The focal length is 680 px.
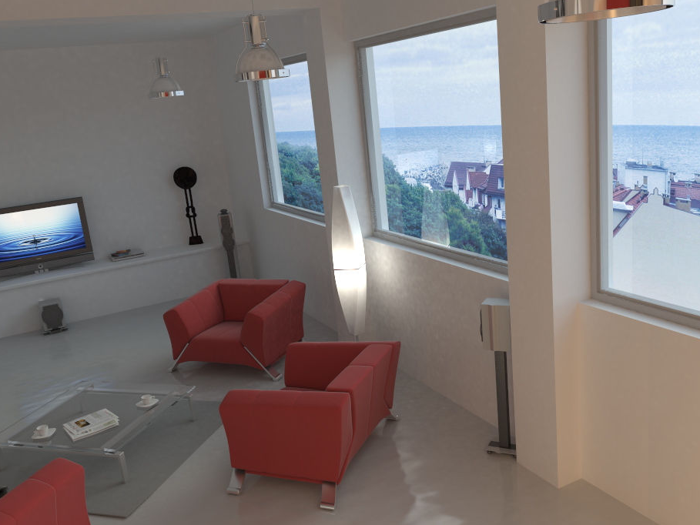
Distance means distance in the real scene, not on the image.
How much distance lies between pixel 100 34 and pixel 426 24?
460cm

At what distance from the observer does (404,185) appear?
5928mm

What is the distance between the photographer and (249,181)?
9.34 m

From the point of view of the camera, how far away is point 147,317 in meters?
8.90

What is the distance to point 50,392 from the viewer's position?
675 centimetres

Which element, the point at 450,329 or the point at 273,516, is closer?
the point at 273,516

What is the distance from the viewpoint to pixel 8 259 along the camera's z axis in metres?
8.90

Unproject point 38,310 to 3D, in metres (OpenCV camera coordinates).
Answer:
(-4.01, 0.62, 8.84)

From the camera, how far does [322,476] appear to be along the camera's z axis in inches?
174

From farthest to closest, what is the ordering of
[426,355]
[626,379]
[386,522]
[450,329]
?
1. [426,355]
2. [450,329]
3. [386,522]
4. [626,379]

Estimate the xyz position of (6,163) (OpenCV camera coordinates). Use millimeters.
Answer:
(-4452, -1282, 8924)

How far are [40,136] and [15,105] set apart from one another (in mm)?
467

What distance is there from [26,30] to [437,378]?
543 centimetres

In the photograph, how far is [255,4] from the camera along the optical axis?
226 inches

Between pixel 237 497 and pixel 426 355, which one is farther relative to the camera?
pixel 426 355

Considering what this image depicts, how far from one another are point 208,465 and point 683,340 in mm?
3367

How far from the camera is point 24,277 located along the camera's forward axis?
897cm

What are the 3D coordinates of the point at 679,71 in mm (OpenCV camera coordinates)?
(1623, -942, 3350)

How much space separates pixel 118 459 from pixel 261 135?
502 cm

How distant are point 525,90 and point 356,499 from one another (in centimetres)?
275

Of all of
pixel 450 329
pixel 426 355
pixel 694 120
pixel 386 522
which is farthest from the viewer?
pixel 426 355

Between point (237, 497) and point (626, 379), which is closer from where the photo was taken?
point (626, 379)

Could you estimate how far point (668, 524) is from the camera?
12.5ft
